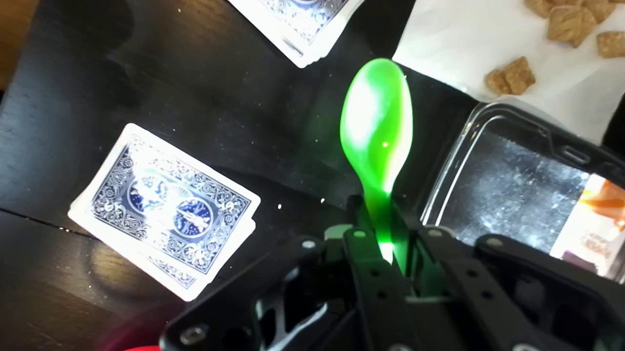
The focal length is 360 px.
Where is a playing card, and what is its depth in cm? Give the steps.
Pixel: (159, 206)
Edges: (98, 171), (225, 247)
Apparent size = √((225 − 98)² + (247 − 171)²) = 148 px
True size ≈ 8.7 cm
Distance from the camera = focal length × true size ÷ apparent size = 360 × 8.7 ÷ 148 = 21.2 cm
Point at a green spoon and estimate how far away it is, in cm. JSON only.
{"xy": [376, 118], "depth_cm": 15.0}
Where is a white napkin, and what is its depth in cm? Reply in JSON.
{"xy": [465, 37], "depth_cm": 23.2}
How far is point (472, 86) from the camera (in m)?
0.236
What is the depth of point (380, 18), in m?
0.223
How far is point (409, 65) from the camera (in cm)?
22.9
